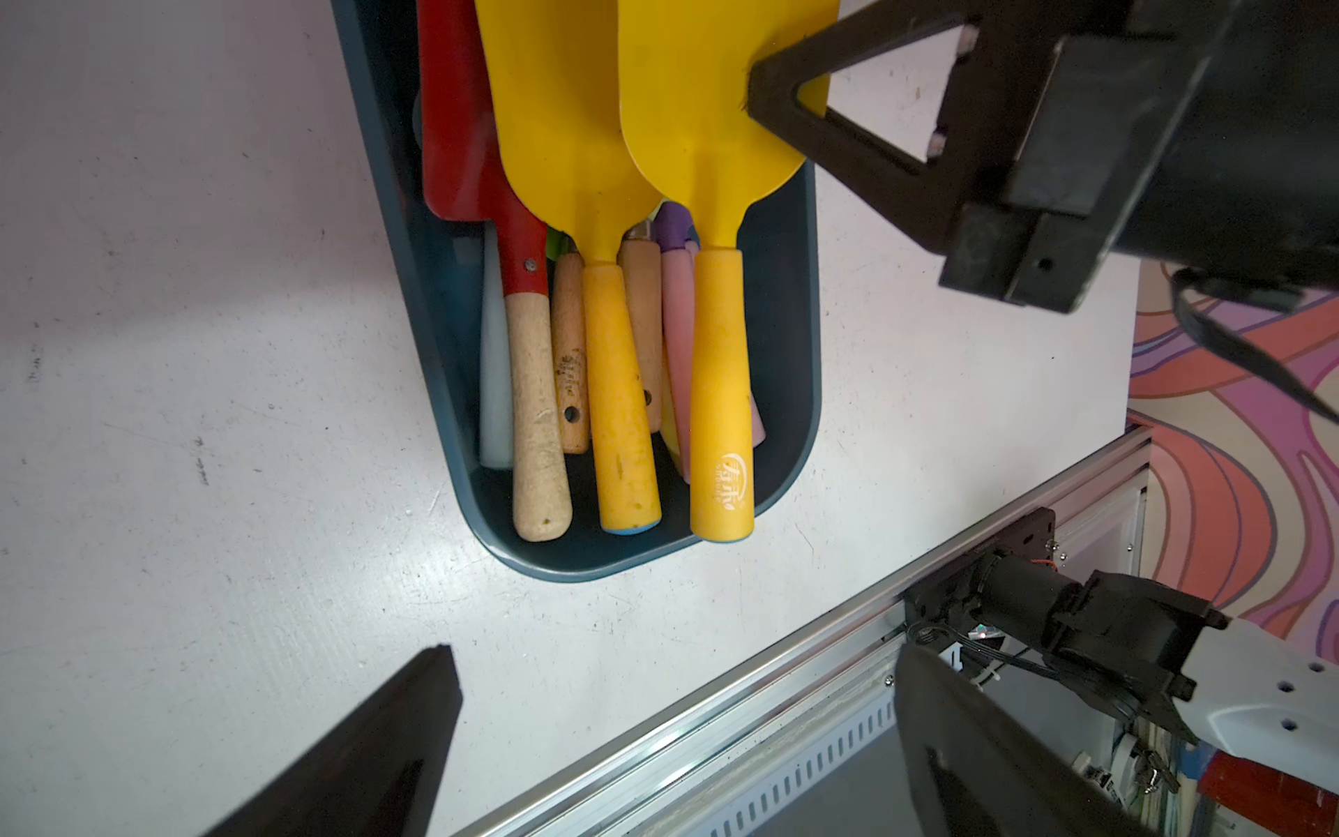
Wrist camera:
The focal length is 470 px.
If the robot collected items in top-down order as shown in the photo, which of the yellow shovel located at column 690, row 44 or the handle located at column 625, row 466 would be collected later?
the handle

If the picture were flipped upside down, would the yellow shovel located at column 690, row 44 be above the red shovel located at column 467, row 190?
no

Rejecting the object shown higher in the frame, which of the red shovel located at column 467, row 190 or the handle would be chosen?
the handle

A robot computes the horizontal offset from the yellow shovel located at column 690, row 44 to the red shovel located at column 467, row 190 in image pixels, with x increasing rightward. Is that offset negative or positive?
negative

